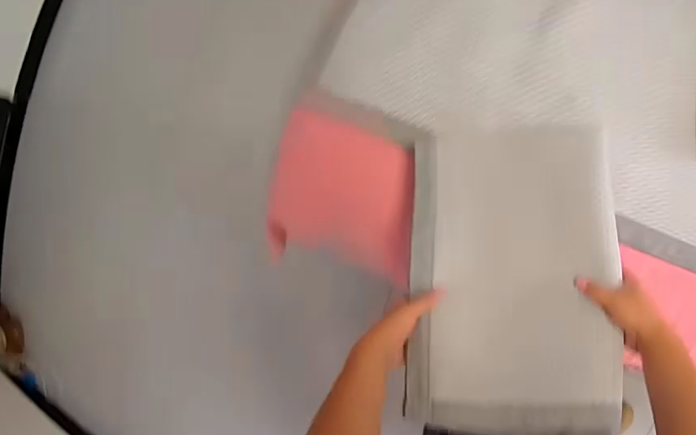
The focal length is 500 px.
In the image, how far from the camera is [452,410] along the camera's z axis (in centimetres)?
52.6

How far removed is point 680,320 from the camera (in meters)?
0.641

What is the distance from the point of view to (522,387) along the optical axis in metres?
0.488

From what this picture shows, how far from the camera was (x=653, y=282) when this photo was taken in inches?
25.30
